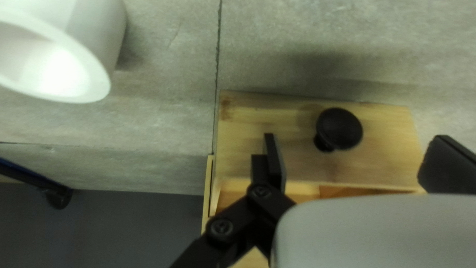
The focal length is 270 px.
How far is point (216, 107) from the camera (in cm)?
22.6
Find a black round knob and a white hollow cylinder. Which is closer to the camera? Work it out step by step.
Black round knob: pixel (340, 128), depth ≈ 16.1 cm
White hollow cylinder: pixel (101, 32), depth ≈ 11.2 cm
Depths: 11.2 < 16.1
Closer to the camera: white hollow cylinder
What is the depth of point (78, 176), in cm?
48.6
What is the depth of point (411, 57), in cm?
16.0
